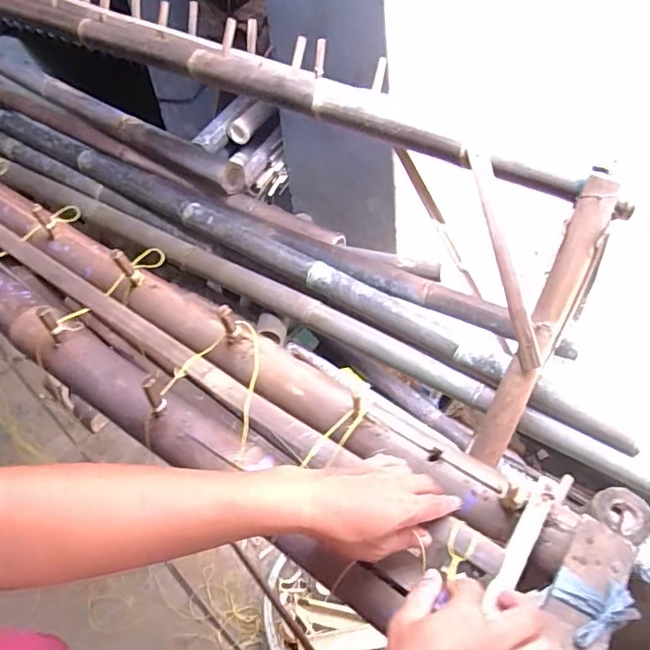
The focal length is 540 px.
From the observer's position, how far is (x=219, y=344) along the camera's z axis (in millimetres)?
681

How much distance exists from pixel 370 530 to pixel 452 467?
169mm

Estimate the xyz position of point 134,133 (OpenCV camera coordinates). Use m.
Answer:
(-0.671, -0.674, 1.897)

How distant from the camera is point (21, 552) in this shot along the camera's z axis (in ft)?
1.195

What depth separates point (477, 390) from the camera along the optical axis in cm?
115.9

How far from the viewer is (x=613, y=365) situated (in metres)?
1.297

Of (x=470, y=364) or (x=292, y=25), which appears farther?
(x=292, y=25)

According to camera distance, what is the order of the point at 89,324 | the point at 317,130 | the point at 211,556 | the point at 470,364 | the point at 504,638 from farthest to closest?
the point at 317,130 > the point at 211,556 > the point at 470,364 > the point at 89,324 > the point at 504,638

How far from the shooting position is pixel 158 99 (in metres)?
2.474

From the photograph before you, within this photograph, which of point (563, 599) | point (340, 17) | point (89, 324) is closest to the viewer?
point (563, 599)

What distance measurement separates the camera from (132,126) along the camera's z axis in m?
1.905

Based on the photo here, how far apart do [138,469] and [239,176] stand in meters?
1.426

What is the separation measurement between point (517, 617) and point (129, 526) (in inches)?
11.81

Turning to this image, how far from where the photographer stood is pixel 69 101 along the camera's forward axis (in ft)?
6.870

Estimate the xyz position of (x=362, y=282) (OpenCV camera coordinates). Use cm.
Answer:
(9.3, -10.5, 132.6)

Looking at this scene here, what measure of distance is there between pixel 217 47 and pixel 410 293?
711mm

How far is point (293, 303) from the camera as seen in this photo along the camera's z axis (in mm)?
1372

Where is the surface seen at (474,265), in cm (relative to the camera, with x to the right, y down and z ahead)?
(39.7, -15.9, 143.3)

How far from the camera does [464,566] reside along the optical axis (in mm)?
485

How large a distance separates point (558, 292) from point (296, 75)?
27.44 inches

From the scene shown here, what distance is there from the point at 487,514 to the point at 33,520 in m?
0.406

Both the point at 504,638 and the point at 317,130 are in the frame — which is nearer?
the point at 504,638

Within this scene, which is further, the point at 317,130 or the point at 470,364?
the point at 317,130
